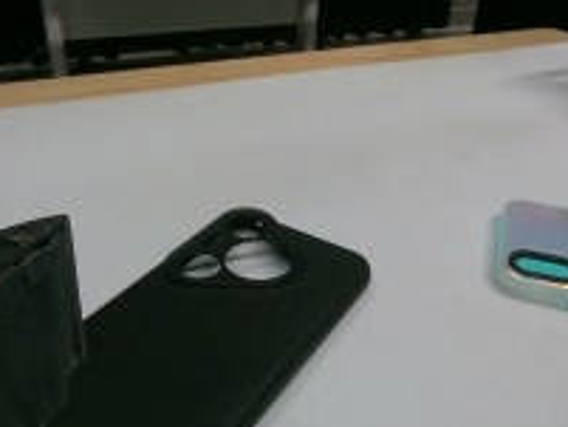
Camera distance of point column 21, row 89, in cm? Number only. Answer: 47.6
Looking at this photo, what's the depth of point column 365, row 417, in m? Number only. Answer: 0.209
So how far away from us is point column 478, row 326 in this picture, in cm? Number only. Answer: 25.0
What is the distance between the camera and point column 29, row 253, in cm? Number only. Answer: 7.9
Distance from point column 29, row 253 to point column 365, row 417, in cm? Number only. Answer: 15.7
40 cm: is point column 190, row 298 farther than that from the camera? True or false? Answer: False.
